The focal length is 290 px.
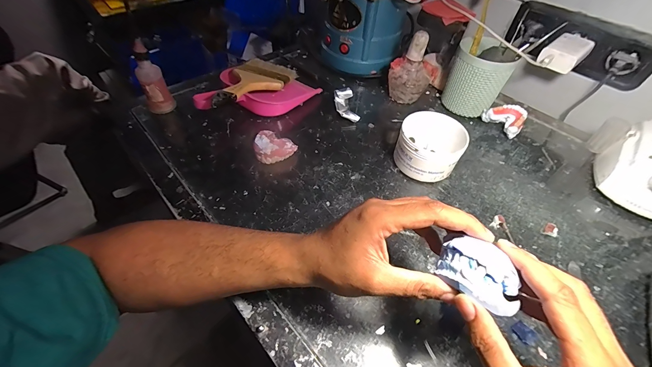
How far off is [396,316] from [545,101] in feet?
1.714

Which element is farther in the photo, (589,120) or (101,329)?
(589,120)

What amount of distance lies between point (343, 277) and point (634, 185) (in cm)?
43.8

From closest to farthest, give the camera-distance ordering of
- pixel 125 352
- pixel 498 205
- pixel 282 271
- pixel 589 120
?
pixel 282 271 → pixel 498 205 → pixel 589 120 → pixel 125 352

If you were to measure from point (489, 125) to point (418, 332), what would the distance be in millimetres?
398

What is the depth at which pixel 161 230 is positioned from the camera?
0.960 ft

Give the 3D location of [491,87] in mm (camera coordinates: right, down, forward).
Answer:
(274, -159, 474)

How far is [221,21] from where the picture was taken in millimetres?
874

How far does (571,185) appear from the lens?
43.7 centimetres

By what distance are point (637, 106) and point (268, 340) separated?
2.163 ft

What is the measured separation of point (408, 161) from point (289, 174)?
6.77 inches

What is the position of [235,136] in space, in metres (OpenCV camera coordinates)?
(-0.145, -0.075, 0.460)

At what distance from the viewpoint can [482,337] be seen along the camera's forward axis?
0.190 meters

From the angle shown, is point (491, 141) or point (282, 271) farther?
point (491, 141)

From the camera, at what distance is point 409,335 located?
28.9 centimetres

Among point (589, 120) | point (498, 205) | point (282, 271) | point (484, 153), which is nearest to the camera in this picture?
point (282, 271)

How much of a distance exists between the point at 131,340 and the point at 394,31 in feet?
3.932

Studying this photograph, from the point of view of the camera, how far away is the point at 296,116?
516 mm

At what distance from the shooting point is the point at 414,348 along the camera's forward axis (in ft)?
0.926

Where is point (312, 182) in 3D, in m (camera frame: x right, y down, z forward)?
(-0.020, -0.001, 0.410)

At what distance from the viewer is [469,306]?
19.9cm

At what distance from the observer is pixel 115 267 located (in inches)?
10.54

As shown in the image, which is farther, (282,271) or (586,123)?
(586,123)
